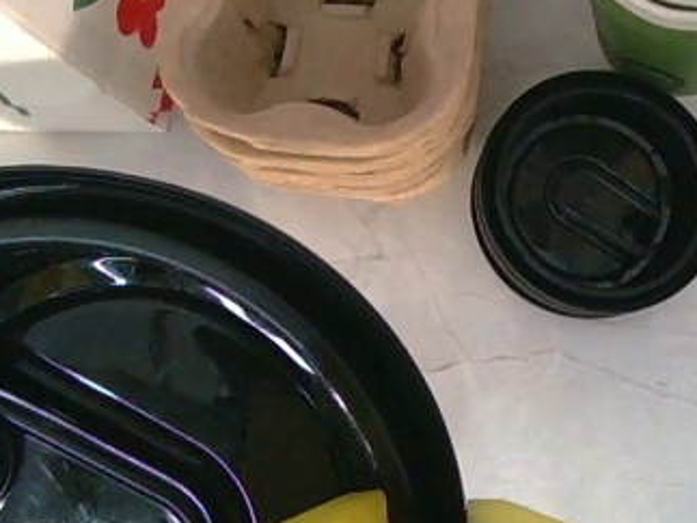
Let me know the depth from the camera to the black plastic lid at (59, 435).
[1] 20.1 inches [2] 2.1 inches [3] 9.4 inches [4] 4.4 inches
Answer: 4
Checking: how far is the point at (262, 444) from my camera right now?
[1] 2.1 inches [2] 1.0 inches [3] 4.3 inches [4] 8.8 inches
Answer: 3
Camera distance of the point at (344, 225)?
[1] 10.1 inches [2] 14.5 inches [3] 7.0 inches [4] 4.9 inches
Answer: 2
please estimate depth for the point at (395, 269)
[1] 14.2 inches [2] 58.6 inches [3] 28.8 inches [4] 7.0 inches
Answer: 1
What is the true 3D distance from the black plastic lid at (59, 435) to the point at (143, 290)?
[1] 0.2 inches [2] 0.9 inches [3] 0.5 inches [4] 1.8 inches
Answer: 2
